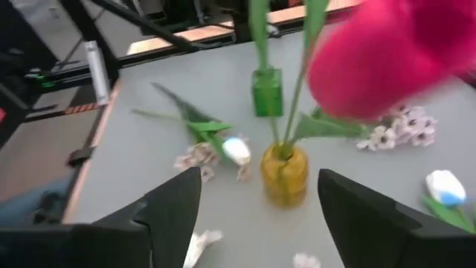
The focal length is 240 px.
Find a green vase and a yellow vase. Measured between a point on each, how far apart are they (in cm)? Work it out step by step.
Green vase: pixel (266, 90), depth ~ 40.8 cm
Yellow vase: pixel (283, 173), depth ~ 27.3 cm
Offset in the image plane ~ 12.0 cm
Depth offset = 40.8 - 27.3 = 13.5 cm
Distance = sqrt(offset in the image plane**2 + depth offset**2) = sqrt(12.0**2 + 13.5**2) = 18.1 cm
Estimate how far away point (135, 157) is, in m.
0.442
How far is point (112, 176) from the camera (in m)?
0.424
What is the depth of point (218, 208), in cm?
35.1
